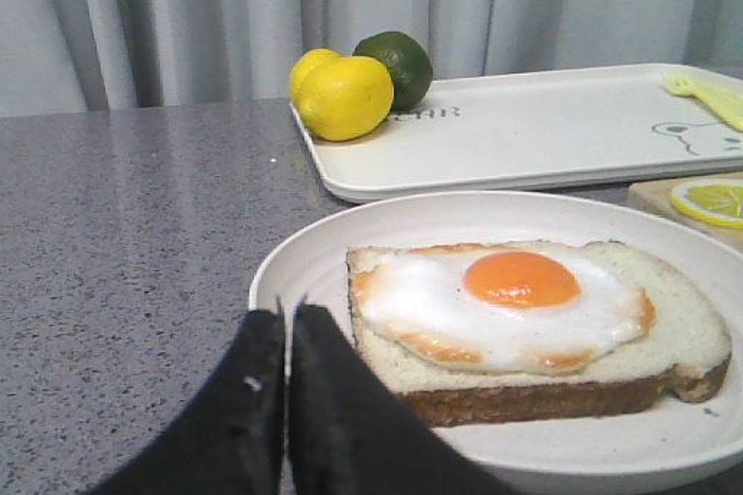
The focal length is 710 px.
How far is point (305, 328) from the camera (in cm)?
10.9
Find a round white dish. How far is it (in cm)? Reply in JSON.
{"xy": [671, 445], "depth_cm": 22.0}
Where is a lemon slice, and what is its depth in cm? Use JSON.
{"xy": [711, 199], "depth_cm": 35.3}
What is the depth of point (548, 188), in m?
0.433
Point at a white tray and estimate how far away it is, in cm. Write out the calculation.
Location: (535, 130)
Opposite edges: (309, 149), (713, 116)
Span in the image = √((713 − 309)² + (149 − 116)²) = 405 px
Actual span ≈ 30.7 cm
Depth = focal length × actual span ÷ span in the image = 710 × 30.7 ÷ 405 = 53.8 cm
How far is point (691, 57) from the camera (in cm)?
75.8
